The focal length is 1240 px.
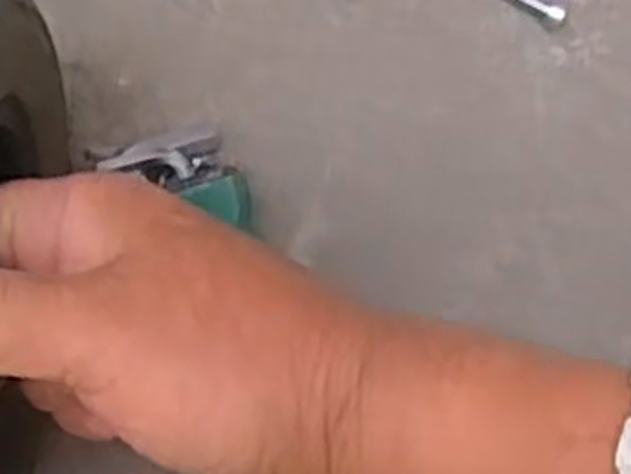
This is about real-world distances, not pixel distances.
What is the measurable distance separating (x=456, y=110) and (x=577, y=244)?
0.208 feet

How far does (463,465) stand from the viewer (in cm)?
24.8

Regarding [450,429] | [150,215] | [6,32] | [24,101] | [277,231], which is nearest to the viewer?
[450,429]

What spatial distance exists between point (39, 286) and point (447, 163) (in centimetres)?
21.1

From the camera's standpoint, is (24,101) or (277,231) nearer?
(24,101)

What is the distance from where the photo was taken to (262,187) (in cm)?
43.2

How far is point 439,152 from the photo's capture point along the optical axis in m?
0.438

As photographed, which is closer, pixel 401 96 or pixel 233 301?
pixel 233 301

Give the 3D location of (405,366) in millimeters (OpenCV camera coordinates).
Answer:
(18, 27, 259)

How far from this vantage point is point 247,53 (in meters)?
0.435

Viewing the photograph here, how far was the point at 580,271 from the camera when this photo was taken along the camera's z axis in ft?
1.448

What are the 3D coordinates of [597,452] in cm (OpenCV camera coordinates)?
(5.3, 4.1, 23.6)

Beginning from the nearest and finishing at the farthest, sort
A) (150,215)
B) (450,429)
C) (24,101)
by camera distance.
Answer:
1. (450,429)
2. (150,215)
3. (24,101)

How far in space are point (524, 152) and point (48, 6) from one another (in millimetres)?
174

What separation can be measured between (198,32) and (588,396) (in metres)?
0.234

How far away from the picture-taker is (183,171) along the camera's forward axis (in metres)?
0.407

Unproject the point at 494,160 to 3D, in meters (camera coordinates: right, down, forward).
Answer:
(0.063, -0.027, 0.440)

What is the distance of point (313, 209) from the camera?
0.433 meters

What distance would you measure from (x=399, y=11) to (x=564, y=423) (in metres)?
0.228

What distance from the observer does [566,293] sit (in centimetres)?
44.0

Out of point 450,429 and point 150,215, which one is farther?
point 150,215

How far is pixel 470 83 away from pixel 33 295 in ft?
0.737

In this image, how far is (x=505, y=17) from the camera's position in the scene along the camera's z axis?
44.1cm
